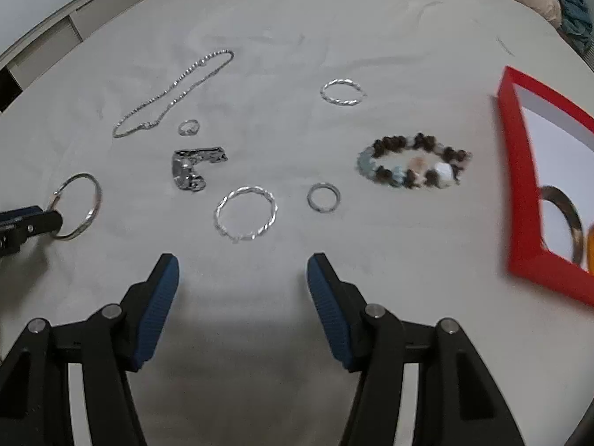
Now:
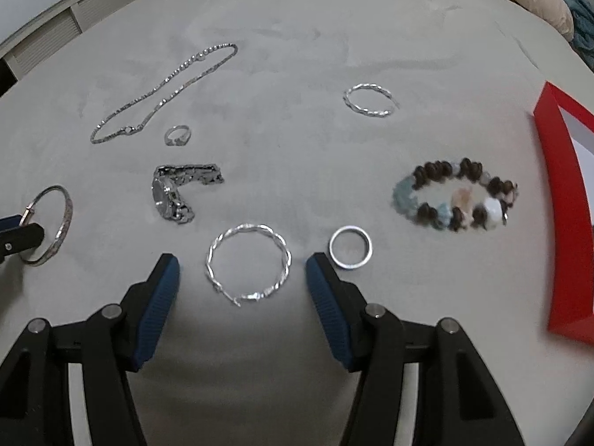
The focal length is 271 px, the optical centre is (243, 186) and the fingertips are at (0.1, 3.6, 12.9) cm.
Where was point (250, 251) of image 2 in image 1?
[248, 205]
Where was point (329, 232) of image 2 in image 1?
[308, 188]
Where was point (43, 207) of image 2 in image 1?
[71, 191]
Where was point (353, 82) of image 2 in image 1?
[329, 78]
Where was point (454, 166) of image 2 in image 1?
[409, 140]
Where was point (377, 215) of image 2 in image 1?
[344, 176]
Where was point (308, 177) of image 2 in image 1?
[291, 152]
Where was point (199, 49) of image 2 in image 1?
[200, 55]
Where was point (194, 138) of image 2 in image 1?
[202, 129]
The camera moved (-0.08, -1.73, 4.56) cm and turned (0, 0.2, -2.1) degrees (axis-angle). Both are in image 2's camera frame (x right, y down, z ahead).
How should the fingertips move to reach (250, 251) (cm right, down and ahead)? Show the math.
Same point in image 1: (248, 205)
Lens distortion: small
Corrected for the turn = (248, 205) rotated by (0, -0.2, 2.1) degrees = (246, 205)
Shift in y = 205 - 251 = -46 px
Pixels from centre = 205 - 186 = 19 px
Depth = (focal length * move down - pixels from centre * move ahead) / shift = (271 * (-1.73) - 19 * 4.56) / (-46) = (-468.83 - 86.64) / (-46) = -555.47 / (-46) = 12.1 cm
Right of the camera = (x - centre x) * depth / focal length = (250 - 243) * 12.1 / 271 = 0.3 cm
Down from the camera = (y - centre y) * depth / focal length = (251 - 186) * 12.1 / 271 = 2.9 cm
From the fingertips = (right, down, depth) - fingertips = (0.3, 2.9, 12.1) - (0.1, 3.6, 12.9) = (0.2, -0.7, -0.8) cm
Would the fingertips close on that exact spot? yes
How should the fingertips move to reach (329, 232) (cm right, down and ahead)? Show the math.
Same point in image 1: (308, 188)
Lens distortion: small
Corrected for the turn = (308, 188) rotated by (0, -0.2, 2.1) degrees = (307, 190)
Shift in y = 190 - 232 = -42 px
Pixels from centre = 190 - 186 = 4 px
Depth = (focal length * move down - pixels from centre * move ahead) / shift = (271 * (-1.73) - 4 * 4.56) / (-42) = (-468.83 - 18.24) / (-42) = -487.07 / (-42) = 11.6 cm
Right of the camera: about 3.9 cm
Down from the camera: about 2.1 cm
From the fingertips = (right, down, depth) - fingertips = (3.9, 2.1, 11.6) - (0.1, 3.6, 12.9) = (3.8, -1.5, -1.3) cm
Would the fingertips close on that exact spot? no
